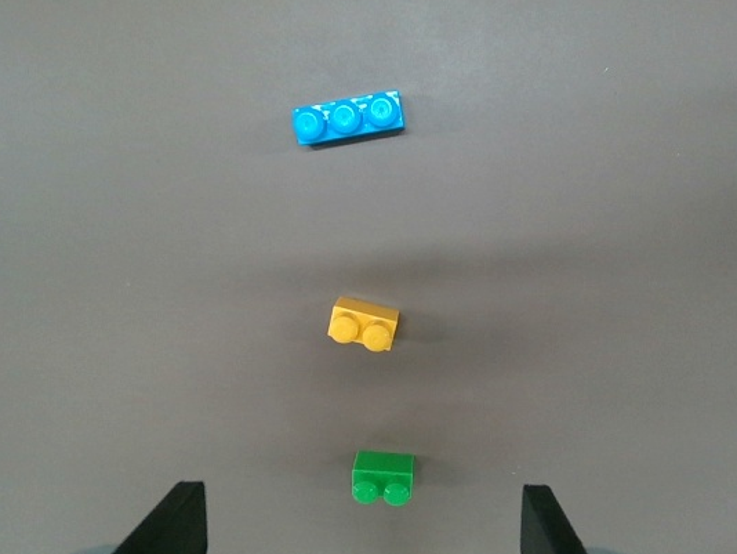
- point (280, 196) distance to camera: 0.525 metres
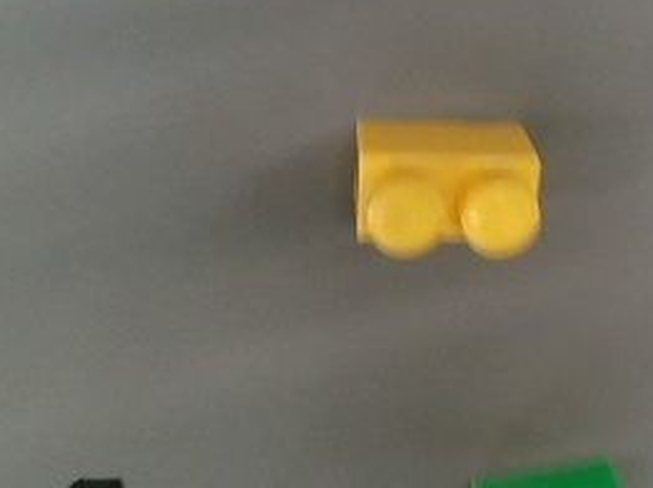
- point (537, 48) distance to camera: 0.342 metres
